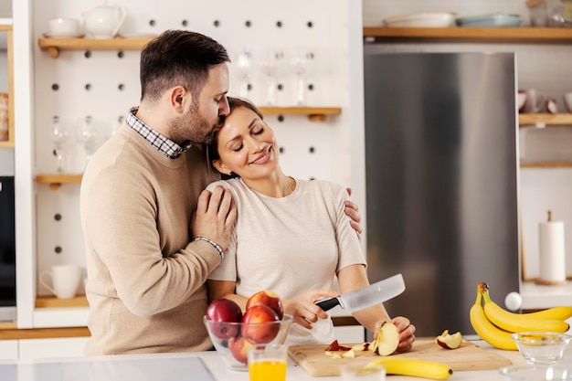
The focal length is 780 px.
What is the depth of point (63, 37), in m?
3.416
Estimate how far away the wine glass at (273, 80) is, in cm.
354.3
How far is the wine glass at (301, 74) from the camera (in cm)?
359.8
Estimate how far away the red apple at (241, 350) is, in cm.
158.2
